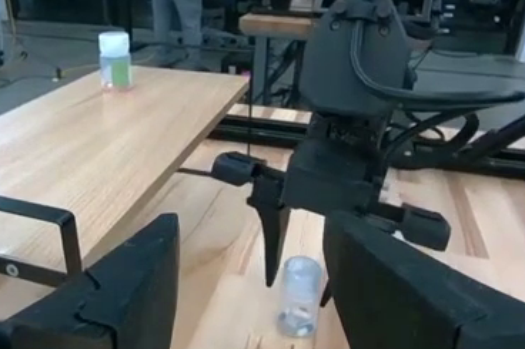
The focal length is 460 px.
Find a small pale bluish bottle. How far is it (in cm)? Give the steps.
Location: (113, 40)
Endpoints: (113, 31), (116, 88)
Size in the image = sqrt((116 - 113)**2 + (88 - 31)**2) = 57 px
Actual size ~ 6.2 cm
Depth = focal length * actual size / size in the image = 460 * 6.2 / 57 = 50.0 cm
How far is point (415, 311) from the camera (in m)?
0.07
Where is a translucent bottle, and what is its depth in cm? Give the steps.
Location: (297, 316)
Endpoints: (283, 295), (319, 298)
Size in the image = sqrt((319 - 283)**2 + (298 - 295)**2) = 36 px
Actual size ~ 2.9 cm
Depth = focal length * actual size / size in the image = 460 * 2.9 / 36 = 37.1 cm
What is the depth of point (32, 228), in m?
0.27
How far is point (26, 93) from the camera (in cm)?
353.1
